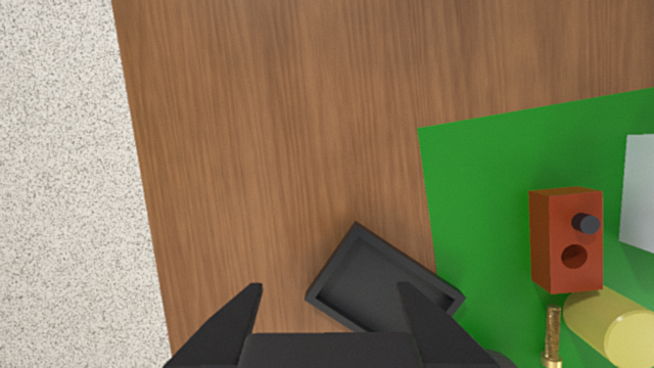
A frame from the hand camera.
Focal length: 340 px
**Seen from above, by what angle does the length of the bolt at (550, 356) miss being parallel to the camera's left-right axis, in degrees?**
88 deg.

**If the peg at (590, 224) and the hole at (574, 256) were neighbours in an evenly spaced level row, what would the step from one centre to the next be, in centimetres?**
2.2 centimeters.

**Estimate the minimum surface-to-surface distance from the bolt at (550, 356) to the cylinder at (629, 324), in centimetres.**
0.5 centimeters.

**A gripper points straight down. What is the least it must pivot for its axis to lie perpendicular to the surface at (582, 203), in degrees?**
0 deg.

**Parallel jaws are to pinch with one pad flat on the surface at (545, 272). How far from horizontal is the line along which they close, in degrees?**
1 deg.

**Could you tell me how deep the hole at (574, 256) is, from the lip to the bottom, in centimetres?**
1.2 centimeters.

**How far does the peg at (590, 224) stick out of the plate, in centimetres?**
0.8 centimeters.

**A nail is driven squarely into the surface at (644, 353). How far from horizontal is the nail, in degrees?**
90 deg.

